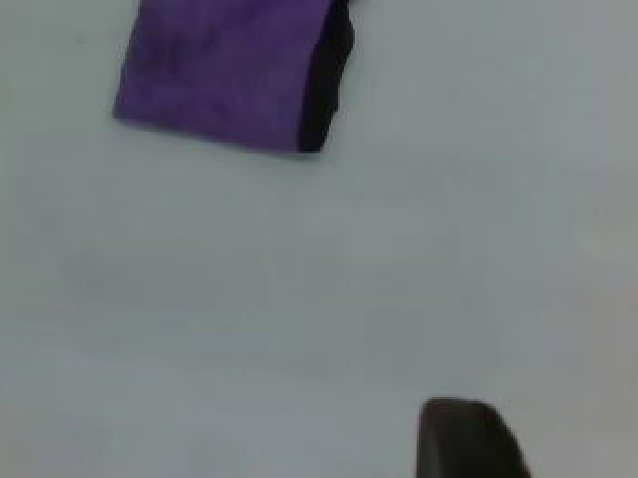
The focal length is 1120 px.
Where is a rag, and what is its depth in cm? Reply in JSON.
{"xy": [225, 52], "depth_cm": 58.2}
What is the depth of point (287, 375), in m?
0.496
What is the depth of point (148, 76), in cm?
57.9
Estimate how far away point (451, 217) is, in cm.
53.4
